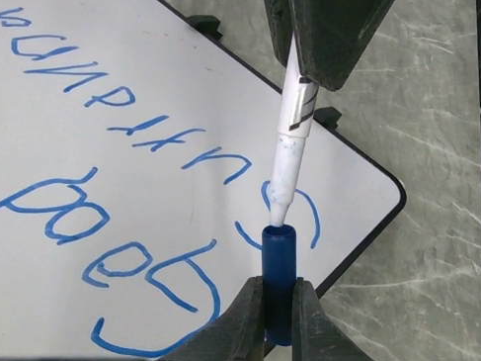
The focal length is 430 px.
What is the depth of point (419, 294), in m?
0.353
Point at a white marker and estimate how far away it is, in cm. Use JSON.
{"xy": [300, 88], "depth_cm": 11.7}
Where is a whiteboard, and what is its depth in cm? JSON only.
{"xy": [79, 135], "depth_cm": 27.1}
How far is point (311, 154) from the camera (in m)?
0.335
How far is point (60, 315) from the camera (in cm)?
20.1
